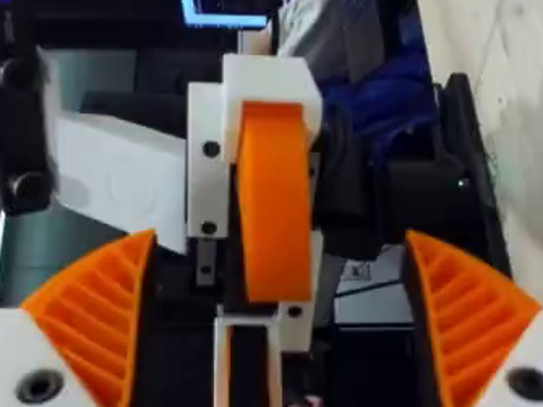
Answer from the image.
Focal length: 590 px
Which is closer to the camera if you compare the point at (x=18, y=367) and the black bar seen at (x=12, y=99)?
point at (x=18, y=367)

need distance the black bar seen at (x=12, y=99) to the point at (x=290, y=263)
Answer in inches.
7.9

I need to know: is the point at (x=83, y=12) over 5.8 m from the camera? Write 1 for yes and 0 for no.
0

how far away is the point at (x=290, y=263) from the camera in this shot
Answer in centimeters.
18.3

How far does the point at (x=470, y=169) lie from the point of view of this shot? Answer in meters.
0.420

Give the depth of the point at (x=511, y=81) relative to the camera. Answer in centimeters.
38.7

